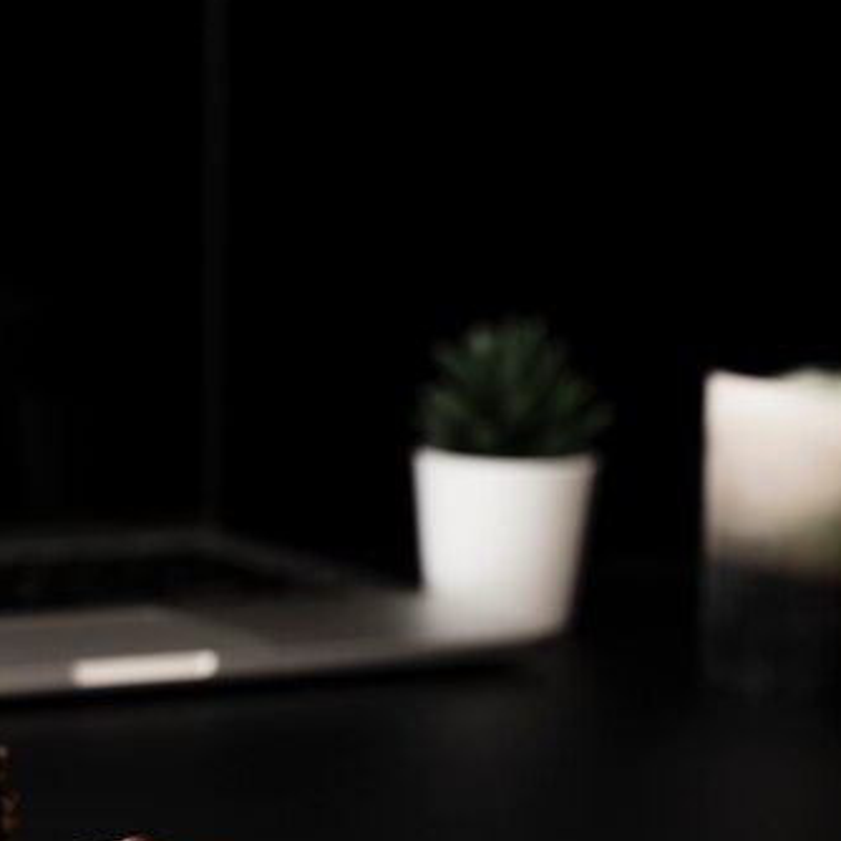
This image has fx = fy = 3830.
Query: For this image, is the camera closer to pixel (812, 225) or not, when compared with the white ceramic pot @ (504, 532)? (yes/no)
Result: no
Query: does the laptop trackpad @ (69, 638) sit further than 300 centimetres away from the lens
(yes/no)
Result: no
Query: closer one? pixel (648, 26) / the potted succulent @ (507, 472)
Result: the potted succulent @ (507, 472)
Query: At what distance from the camera does pixel (391, 114) appear (centimetres)? Don't use digits.
Result: one hundred forty-eight centimetres
Query: Tell me the distance from the camera to pixel (562, 530). I need it in centimetres. Don't use digits.
Result: one hundred thirty centimetres
Query: How far from the white ceramic pot @ (504, 532) is the laptop trackpad @ (69, 638) (centimetres)? Don't use digits.
Result: eighteen centimetres
